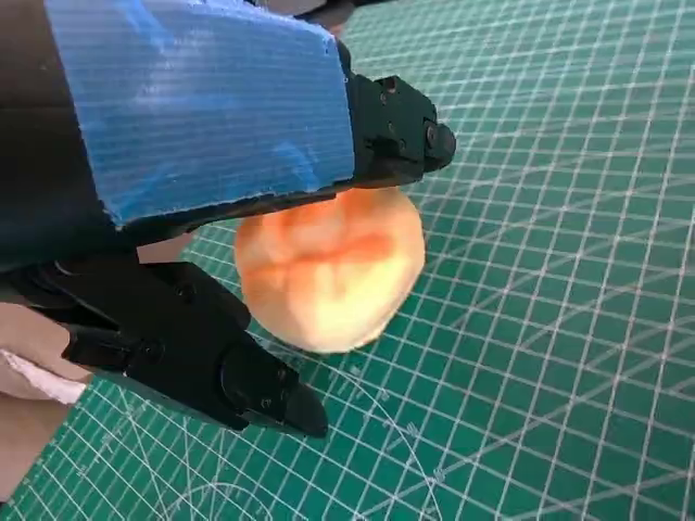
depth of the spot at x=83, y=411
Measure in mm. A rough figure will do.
217 mm.
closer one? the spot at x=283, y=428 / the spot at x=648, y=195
The spot at x=283, y=428.
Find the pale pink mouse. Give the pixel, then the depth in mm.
This image doesn't seem to have a pale pink mouse in it.
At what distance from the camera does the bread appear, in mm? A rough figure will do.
145 mm.
